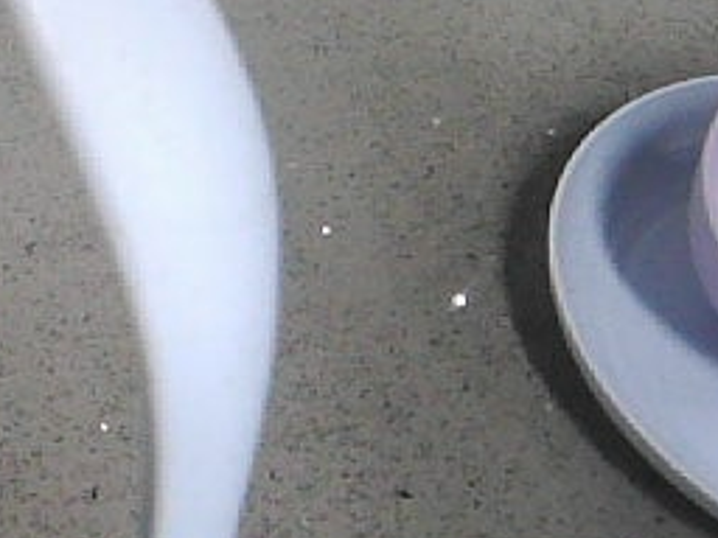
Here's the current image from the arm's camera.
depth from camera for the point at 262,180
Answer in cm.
9.8 centimetres
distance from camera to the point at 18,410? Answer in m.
0.442 metres
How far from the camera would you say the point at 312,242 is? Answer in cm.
51.5 centimetres
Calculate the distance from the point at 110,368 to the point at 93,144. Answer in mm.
378 millimetres
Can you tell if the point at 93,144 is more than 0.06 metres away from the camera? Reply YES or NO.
YES
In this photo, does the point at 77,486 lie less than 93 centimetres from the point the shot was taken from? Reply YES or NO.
YES
